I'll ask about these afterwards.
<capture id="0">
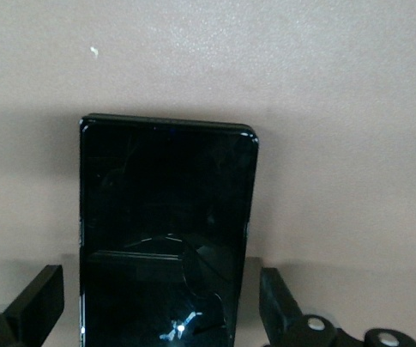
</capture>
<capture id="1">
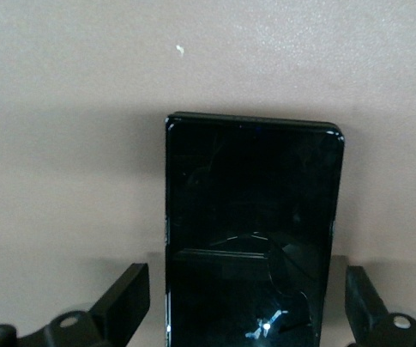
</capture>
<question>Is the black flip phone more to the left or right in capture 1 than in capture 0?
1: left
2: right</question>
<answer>2</answer>
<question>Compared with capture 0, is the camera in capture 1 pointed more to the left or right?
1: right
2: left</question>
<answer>2</answer>
